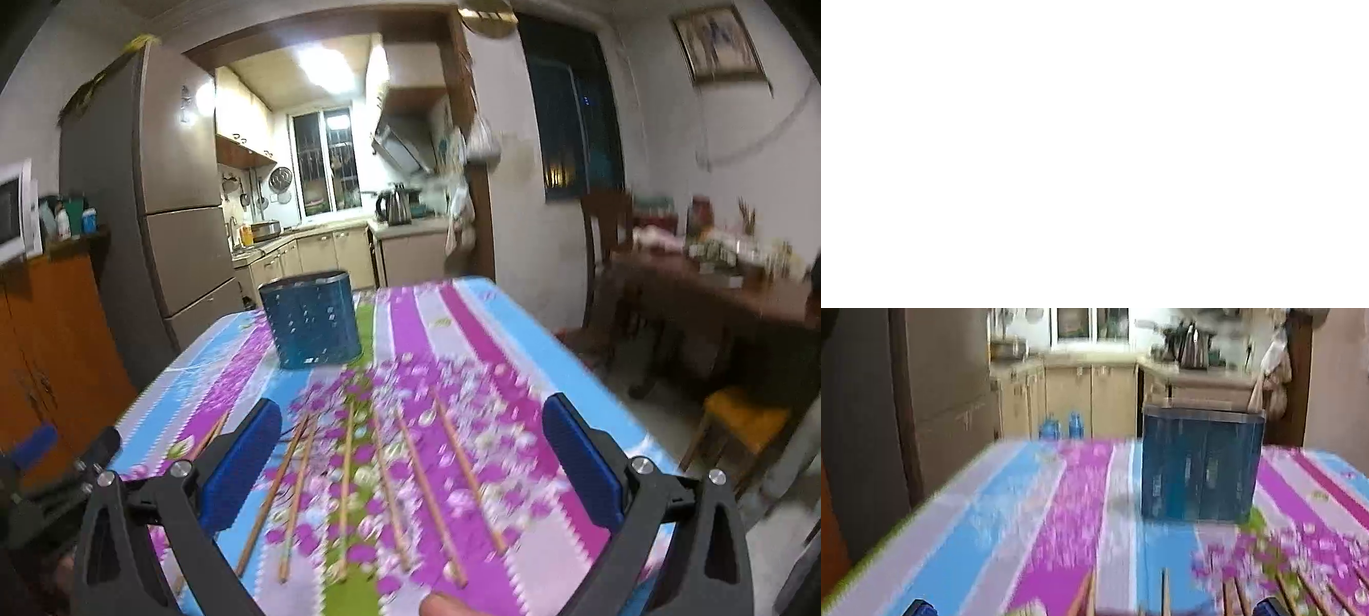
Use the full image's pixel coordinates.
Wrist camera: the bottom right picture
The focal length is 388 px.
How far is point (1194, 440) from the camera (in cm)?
43.7
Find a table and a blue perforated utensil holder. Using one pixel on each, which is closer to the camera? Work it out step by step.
Table: at (1032, 514), depth: about 51.4 cm
Blue perforated utensil holder: at (1200, 467), depth: about 45.0 cm
Compare the depths: 45.0 < 51.4
Closer to the camera: blue perforated utensil holder
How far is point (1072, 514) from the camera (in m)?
0.513
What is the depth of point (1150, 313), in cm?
335.4
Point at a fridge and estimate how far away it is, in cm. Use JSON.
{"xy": [875, 313], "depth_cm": 77.3}
